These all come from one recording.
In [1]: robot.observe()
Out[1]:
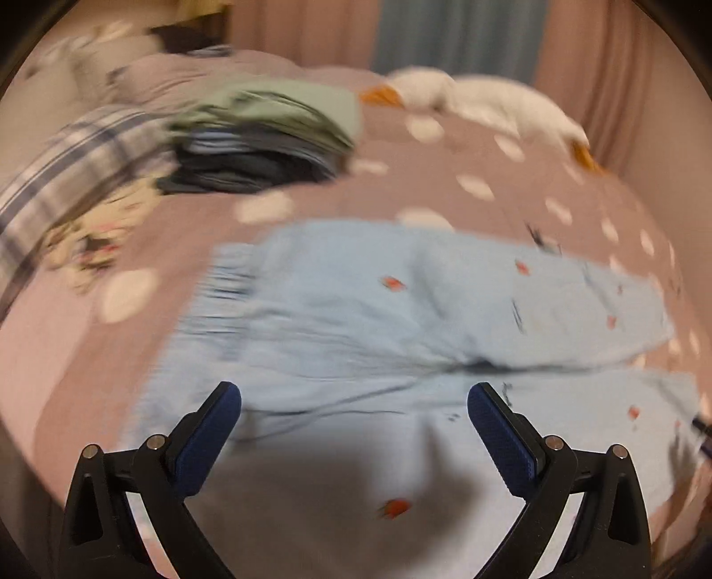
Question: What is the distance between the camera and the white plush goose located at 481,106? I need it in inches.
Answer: about 22.5 inches

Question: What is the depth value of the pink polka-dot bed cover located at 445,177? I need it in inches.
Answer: about 16.4 inches

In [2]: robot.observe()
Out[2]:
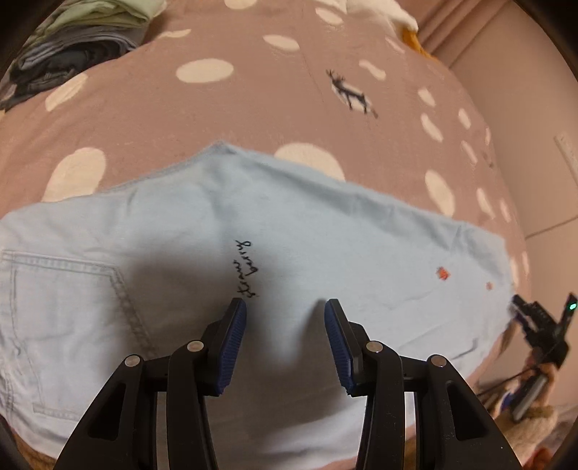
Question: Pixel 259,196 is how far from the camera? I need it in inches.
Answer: about 5.2 inches

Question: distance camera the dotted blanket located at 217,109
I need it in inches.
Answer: about 6.5 inches

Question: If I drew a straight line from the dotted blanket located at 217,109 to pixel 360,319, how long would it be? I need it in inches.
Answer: about 8.2 inches

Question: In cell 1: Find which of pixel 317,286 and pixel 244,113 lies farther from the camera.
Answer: pixel 244,113

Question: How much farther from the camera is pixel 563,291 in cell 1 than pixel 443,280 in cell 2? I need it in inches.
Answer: 2.8 inches

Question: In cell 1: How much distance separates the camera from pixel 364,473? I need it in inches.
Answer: about 5.1 inches

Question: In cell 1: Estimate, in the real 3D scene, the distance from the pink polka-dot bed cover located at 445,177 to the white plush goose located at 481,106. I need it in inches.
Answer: about 17.1 inches

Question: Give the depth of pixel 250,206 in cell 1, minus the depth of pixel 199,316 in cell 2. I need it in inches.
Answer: 7.7 inches

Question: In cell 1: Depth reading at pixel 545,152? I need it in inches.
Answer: about 18.6 inches

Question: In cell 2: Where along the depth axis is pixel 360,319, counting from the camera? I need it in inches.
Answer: about 5.4 inches

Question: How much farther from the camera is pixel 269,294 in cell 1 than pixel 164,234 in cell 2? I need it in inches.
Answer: 3.3 inches

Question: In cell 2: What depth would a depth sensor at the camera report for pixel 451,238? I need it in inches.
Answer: about 8.2 inches

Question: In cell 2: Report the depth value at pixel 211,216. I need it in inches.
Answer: about 4.8 inches

